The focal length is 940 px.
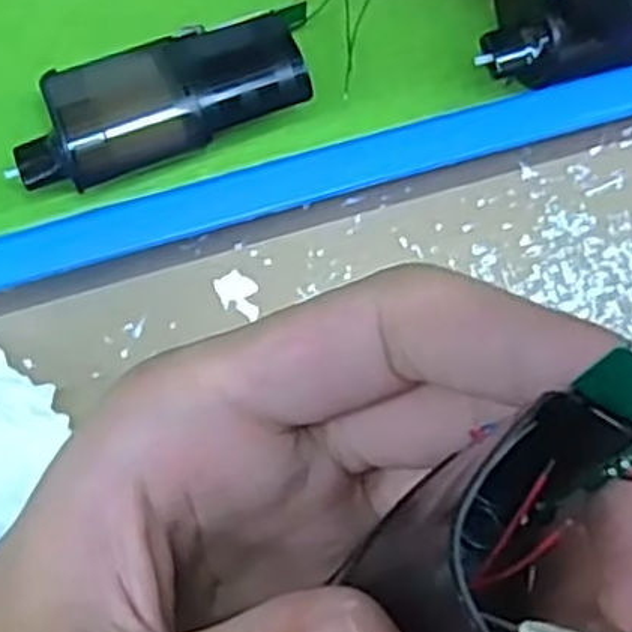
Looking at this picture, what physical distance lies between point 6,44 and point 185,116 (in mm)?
70

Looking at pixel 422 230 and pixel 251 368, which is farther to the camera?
pixel 422 230

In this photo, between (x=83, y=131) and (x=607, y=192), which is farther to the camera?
(x=607, y=192)

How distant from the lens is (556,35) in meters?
0.280

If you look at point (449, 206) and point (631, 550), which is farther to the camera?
point (449, 206)

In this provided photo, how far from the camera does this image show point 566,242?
301mm

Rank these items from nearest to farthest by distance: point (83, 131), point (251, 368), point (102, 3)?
point (251, 368) < point (83, 131) < point (102, 3)

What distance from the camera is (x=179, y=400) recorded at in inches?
5.61

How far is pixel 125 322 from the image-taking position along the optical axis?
0.280 meters

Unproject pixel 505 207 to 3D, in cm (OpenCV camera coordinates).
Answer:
(5.8, -3.4, 30.1)

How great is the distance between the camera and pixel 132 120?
263mm

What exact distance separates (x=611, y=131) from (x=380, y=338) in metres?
0.200

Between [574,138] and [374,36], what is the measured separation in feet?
0.233

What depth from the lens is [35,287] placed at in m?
0.279

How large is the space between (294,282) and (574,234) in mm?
88

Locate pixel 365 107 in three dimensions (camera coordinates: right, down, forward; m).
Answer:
(0.015, -0.066, 0.299)

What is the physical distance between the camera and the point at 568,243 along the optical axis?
30.1 cm

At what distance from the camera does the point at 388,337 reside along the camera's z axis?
0.138 m

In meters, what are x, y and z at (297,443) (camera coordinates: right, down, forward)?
(-0.003, 0.021, 0.154)

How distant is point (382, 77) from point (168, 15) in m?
0.071

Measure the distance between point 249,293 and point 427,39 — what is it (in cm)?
10.1

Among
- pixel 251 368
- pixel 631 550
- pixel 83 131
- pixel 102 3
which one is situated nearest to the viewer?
pixel 631 550

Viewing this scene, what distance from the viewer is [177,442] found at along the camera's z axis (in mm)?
144
